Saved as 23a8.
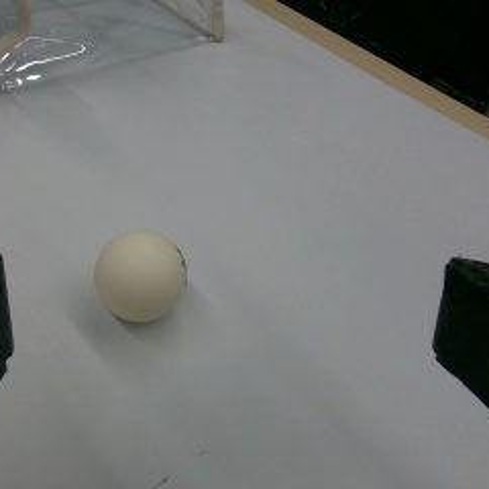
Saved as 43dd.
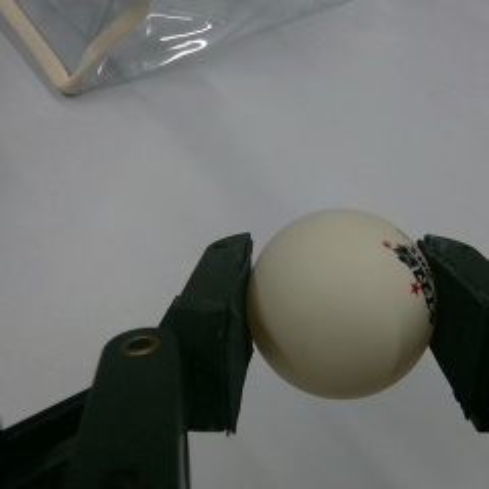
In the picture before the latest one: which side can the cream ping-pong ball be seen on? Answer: left
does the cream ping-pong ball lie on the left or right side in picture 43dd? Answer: right
